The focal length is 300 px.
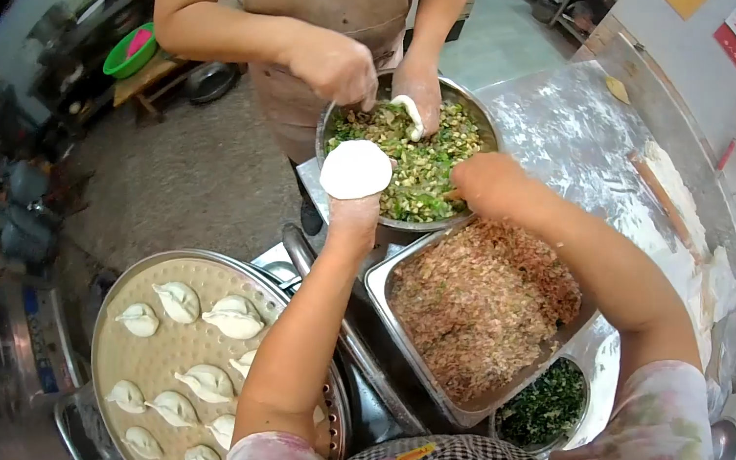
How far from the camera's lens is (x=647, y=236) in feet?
1.620

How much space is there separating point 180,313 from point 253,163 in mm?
784

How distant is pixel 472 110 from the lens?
18.20 inches

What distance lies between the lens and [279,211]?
110.8 cm

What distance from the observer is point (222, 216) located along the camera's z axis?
1031 mm

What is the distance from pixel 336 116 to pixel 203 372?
0.427 meters

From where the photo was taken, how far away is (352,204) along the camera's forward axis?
1.000 feet

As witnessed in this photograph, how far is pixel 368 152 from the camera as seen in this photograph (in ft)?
1.047

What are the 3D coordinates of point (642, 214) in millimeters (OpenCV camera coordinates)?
(659, -50, 502)

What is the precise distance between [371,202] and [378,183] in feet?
0.072

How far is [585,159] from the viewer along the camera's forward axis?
536 mm

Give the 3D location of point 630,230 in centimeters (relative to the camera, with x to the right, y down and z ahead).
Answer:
(59.5, -0.8, 49.3)

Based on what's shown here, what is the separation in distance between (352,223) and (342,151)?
0.084 metres

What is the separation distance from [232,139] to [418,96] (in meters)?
0.845

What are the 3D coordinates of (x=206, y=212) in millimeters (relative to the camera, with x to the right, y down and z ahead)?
(-598, -69, 995)

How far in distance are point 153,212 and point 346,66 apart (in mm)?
1053

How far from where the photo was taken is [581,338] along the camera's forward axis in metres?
0.434

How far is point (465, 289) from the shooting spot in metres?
0.420
